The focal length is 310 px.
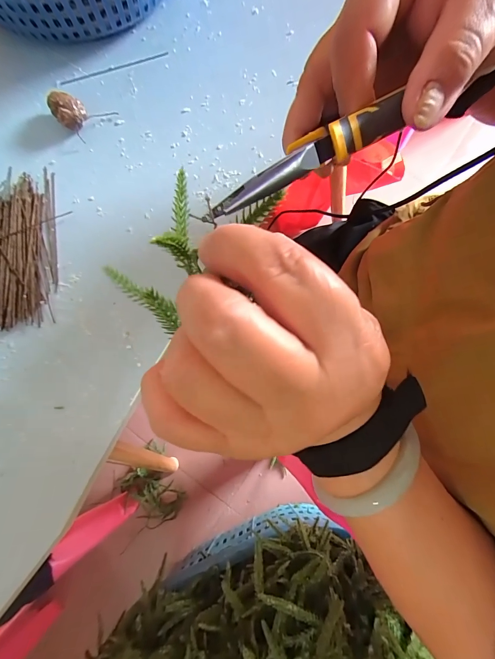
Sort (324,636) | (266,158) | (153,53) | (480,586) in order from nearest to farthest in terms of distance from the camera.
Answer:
(480,586) < (266,158) < (153,53) < (324,636)

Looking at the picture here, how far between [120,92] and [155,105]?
0.114 ft

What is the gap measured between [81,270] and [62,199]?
6.6cm

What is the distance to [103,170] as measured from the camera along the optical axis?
0.842 ft

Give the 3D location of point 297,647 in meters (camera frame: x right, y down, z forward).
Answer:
(0.062, 0.394, 0.379)

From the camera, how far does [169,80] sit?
0.276 meters

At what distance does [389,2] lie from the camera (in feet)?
0.428

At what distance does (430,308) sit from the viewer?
24.2 centimetres

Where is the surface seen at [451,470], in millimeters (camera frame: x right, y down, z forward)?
(136, 95, 205)

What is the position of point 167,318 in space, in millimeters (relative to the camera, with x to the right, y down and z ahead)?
(-40, -6, 155)

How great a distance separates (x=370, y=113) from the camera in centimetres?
13.8

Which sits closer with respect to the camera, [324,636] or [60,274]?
[60,274]

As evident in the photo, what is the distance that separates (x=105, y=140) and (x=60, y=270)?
0.124 m

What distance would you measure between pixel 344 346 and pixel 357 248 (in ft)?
1.009

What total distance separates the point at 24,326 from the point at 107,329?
0.060m

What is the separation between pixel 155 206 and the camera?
24.9 centimetres

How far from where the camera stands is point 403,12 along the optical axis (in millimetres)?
138

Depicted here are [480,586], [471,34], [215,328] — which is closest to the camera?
[215,328]

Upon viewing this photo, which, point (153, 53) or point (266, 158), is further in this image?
point (153, 53)

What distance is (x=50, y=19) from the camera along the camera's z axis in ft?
0.827

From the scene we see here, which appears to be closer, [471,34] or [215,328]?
[215,328]

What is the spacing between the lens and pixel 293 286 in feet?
0.296
